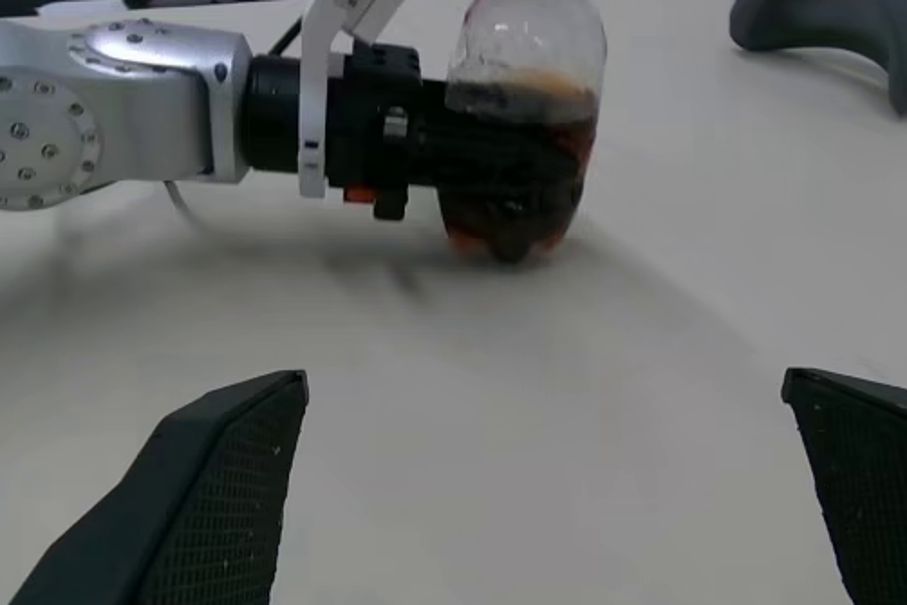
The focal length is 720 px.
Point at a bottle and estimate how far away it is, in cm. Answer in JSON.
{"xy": [526, 67], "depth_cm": 29.2}
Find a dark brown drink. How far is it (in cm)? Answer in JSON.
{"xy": [510, 226], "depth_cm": 32.5}
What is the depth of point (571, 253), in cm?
36.3
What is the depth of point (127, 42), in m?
0.273
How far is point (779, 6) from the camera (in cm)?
58.3
